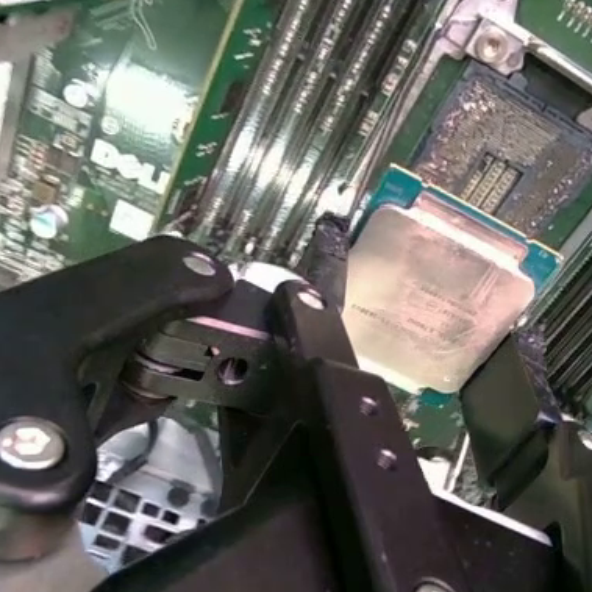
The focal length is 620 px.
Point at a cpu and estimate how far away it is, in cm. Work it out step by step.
Location: (442, 278)
Edges: (350, 249), (505, 333)
Size in pixels = sqrt((505 - 350)**2 + (333 - 249)**2) = 176 px
Actual size ~ 4.2 cm
Distance = focal length * actual size / size in pixels = 620 * 4.2 / 176 = 14.8 cm
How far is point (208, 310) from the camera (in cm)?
10.1
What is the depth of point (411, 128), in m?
0.184
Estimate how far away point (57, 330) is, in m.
0.076
